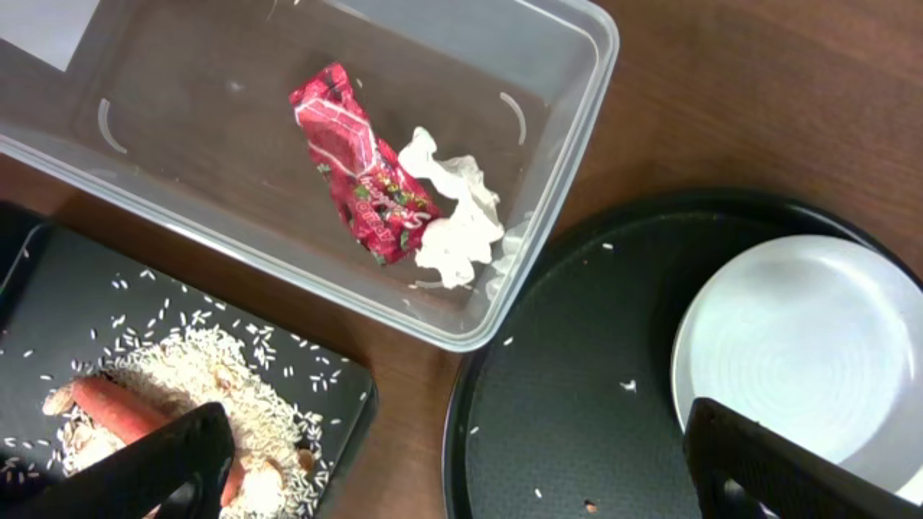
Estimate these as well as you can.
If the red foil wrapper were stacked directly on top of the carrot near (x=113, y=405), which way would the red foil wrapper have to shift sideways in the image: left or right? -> left
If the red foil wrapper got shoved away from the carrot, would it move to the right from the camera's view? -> yes
